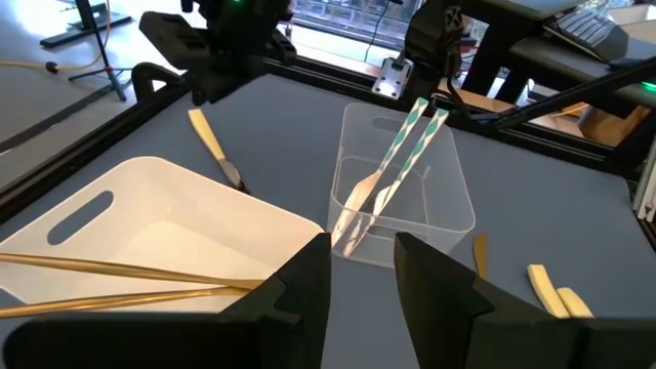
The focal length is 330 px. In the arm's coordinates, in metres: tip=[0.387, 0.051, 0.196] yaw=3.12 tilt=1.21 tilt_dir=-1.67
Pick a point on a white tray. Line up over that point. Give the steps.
White tray: at (180, 224)
Where the gripper would land: below the image
Offset right in the image ~ -0.130 m
Offset up in the image ~ 0.160 m
Image right, in the arm's axes = (cos(yaw), sin(yaw)) = (cos(3.12), sin(3.12)) = (-1.000, 0.022)
Image up, in the arm's axes = (-sin(yaw), cos(yaw)) = (-0.022, -1.000)
Move = offset right * image right + offset up * image up = -0.130 * (-1.000, 0.022) + 0.160 * (-0.022, -1.000) = (0.126, -0.163) m
Target = tip + move = (0.387, 0.051) + (0.126, -0.163) = (0.513, -0.112) m
Distance to move = sqrt(0.126**2 + (-0.163)**2) = 0.206 m
Lined up to begin with (within 0.02 m)? 0.206 >= 0.02, so no
